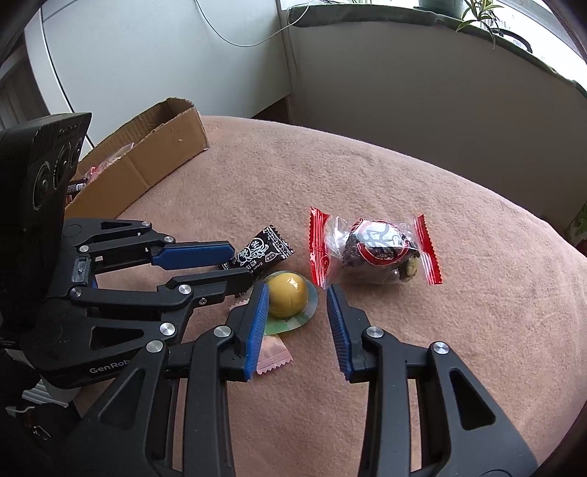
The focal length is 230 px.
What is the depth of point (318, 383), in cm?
10.6
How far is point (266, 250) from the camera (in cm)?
15.2
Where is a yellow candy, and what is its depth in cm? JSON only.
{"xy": [288, 288], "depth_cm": 12.8}
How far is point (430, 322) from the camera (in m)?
0.115
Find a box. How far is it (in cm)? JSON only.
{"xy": [168, 134], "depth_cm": 21.6}
